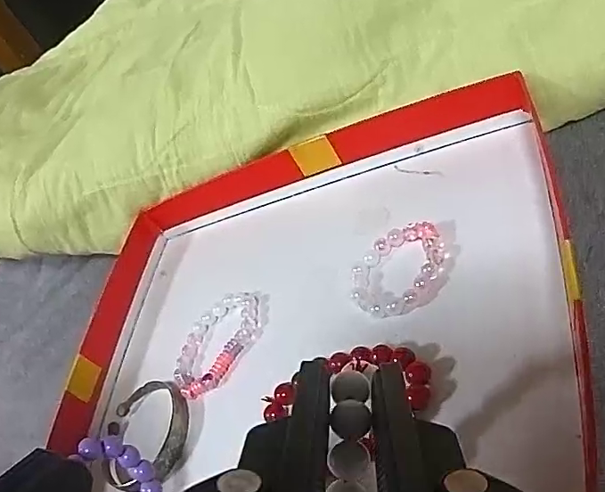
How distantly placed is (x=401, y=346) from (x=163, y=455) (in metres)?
0.12

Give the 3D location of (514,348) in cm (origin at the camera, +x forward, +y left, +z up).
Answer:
(18.3, -7.5, -3.7)

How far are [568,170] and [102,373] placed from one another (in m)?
0.28

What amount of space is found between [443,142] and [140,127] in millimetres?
196

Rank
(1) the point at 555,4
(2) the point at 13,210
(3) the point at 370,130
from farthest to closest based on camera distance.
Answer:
(2) the point at 13,210, (3) the point at 370,130, (1) the point at 555,4

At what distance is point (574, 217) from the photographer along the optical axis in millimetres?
214

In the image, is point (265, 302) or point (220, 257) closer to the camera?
point (265, 302)

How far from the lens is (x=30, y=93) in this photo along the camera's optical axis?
19.38 inches

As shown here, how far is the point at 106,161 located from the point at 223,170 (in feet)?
0.29

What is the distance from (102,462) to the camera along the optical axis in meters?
0.27

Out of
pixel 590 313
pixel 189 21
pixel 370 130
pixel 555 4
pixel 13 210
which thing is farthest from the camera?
pixel 189 21

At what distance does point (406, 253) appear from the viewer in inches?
9.57

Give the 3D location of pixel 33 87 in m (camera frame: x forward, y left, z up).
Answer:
(0.504, 0.282, 0.161)

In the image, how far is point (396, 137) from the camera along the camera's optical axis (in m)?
0.28

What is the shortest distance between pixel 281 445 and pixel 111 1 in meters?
0.69

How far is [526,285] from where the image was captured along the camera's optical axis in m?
0.20

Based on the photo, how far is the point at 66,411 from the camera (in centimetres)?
28.2

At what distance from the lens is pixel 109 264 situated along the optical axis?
42.0cm

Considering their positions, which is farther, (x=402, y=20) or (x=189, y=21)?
(x=189, y=21)

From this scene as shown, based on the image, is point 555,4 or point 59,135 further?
point 59,135

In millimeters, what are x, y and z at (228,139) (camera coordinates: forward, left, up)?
(326, 45, 64)

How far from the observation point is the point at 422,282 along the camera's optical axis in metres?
0.23

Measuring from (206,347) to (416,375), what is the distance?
5.01 inches
